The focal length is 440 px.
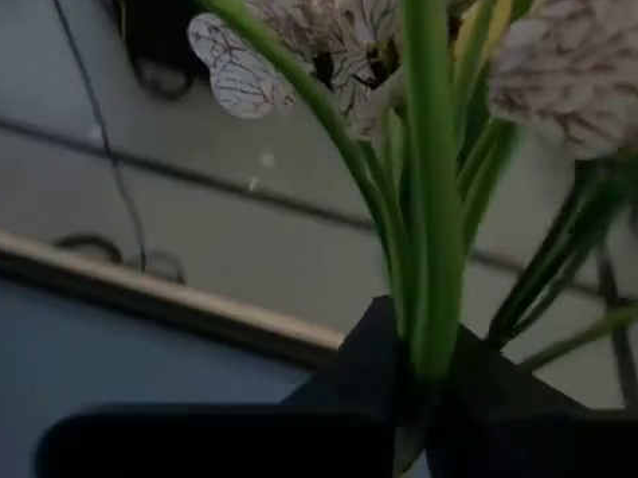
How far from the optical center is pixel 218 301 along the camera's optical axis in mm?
380

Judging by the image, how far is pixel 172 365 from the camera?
34.4 cm

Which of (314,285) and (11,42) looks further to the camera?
(11,42)

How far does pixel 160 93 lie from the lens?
85.25 inches

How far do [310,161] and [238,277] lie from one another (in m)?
0.688

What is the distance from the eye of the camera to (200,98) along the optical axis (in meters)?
2.165

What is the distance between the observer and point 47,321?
0.362m

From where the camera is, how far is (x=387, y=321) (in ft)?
0.288

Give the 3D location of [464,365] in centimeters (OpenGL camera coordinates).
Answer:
(2.3, -2.0, -6.8)

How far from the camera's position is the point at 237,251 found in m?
1.549

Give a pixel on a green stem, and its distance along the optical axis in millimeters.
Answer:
(430, 199), 68 millimeters

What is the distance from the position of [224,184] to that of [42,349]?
1466mm

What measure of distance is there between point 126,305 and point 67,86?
215.9 cm

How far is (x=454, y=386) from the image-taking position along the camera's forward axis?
0.064 metres

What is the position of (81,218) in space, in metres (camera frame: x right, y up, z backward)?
(-0.817, 0.072, -1.590)

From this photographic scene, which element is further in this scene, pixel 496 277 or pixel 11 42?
pixel 11 42

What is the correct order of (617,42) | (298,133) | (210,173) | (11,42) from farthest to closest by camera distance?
(11,42), (298,133), (210,173), (617,42)

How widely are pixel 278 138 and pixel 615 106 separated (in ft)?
6.598
